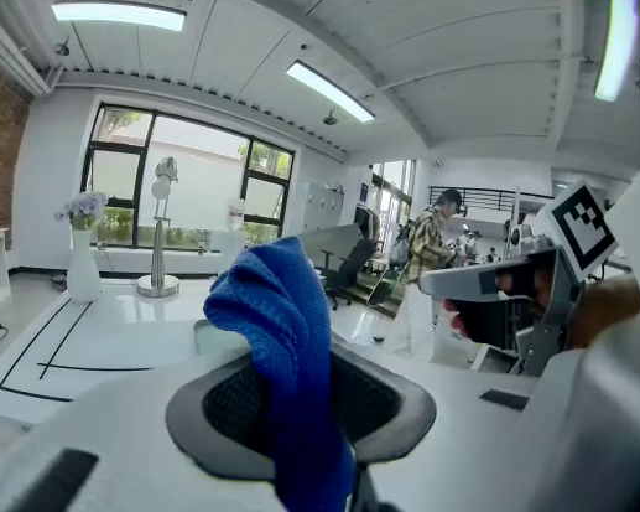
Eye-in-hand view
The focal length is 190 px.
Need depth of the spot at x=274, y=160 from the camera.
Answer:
10.8 feet.
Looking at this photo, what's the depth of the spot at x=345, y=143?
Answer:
11.4 feet.
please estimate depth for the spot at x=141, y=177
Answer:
6.2 feet.
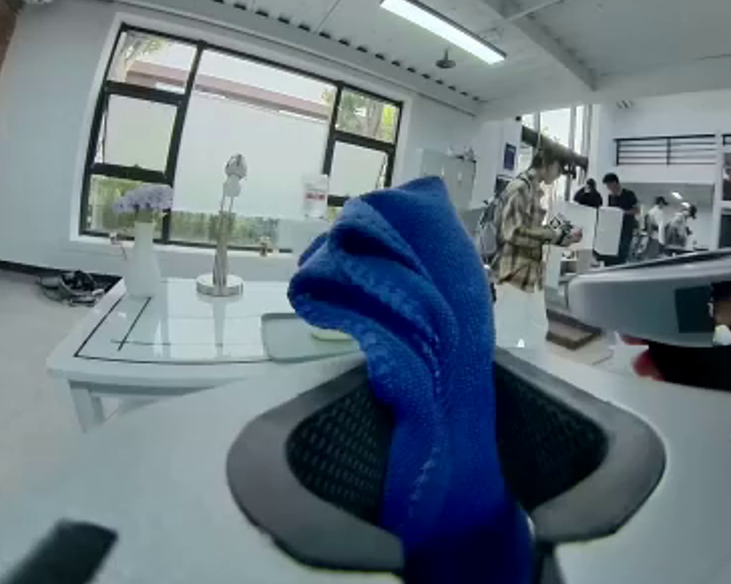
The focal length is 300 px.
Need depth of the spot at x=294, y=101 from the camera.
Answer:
10.2 feet.
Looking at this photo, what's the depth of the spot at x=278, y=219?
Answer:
11.6 feet.
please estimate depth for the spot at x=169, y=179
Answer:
9.5 feet.
